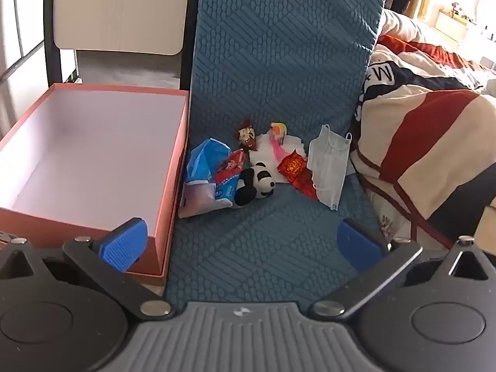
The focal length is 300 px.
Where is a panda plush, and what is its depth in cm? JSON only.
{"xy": [255, 183], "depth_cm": 50.7}
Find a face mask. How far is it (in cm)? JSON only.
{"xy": [329, 149], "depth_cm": 61.1}
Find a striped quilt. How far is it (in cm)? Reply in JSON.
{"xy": [442, 149], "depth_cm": 40.5}
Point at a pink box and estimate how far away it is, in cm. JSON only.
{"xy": [91, 158], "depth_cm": 53.7}
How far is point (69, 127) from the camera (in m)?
0.59
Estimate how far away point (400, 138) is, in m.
0.48
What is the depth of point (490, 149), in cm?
35.8
